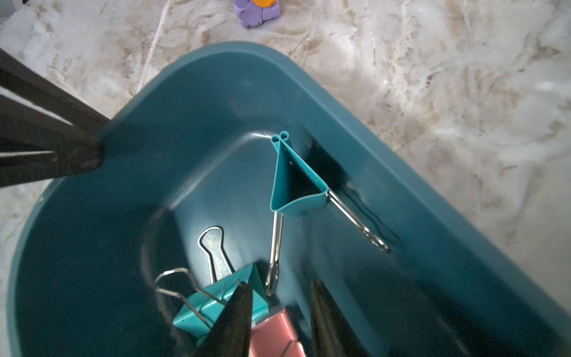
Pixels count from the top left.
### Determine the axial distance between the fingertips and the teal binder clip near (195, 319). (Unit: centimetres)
0.5 centimetres.

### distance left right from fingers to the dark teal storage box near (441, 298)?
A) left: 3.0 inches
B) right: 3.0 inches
B)

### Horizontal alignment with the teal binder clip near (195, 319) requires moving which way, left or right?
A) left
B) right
A)

